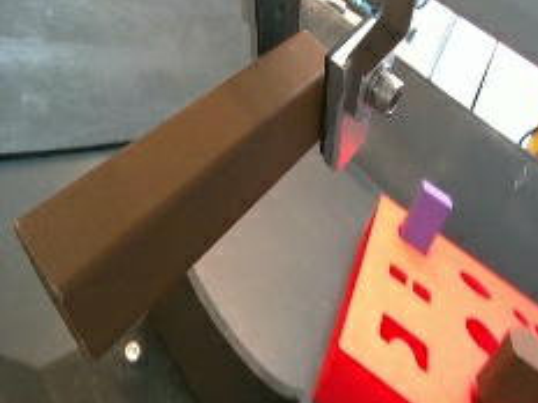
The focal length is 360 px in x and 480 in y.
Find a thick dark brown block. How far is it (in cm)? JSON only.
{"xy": [105, 246], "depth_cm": 8.1}
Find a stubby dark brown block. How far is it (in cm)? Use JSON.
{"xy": [522, 380], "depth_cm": 24.3}
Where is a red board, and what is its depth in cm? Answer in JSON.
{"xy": [413, 336], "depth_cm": 29.6}
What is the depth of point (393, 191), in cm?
58.4
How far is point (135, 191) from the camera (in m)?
0.089
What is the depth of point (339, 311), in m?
0.352
